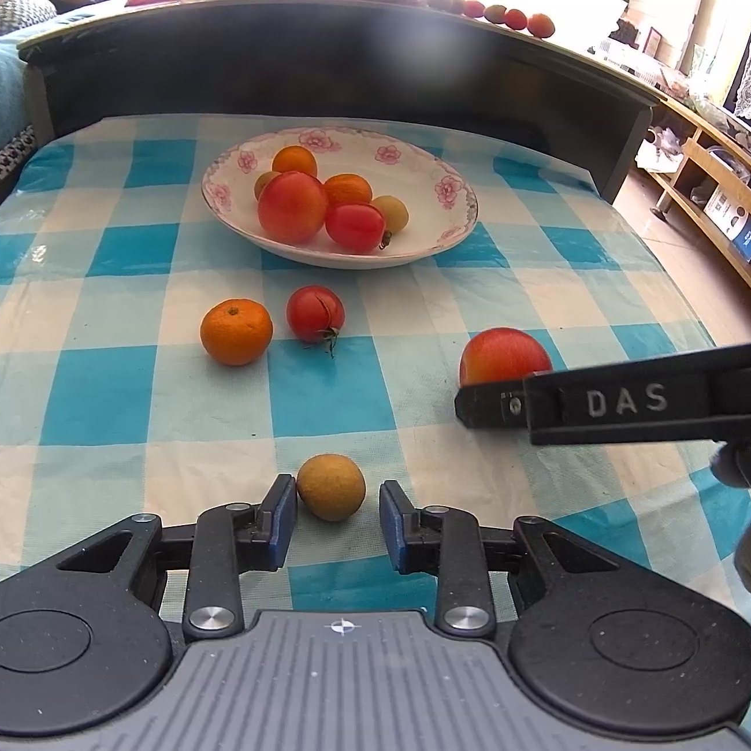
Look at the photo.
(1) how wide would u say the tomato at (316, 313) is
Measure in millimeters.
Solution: roughly 29 mm
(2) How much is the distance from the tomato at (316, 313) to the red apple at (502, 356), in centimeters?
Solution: Around 9.1 cm.
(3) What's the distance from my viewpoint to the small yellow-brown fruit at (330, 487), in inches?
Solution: Roughly 6.1 in from the viewpoint.
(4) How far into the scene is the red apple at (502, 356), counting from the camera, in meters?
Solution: 0.177 m, roughly.
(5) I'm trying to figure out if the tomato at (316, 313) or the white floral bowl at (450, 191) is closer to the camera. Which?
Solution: Closer: the tomato
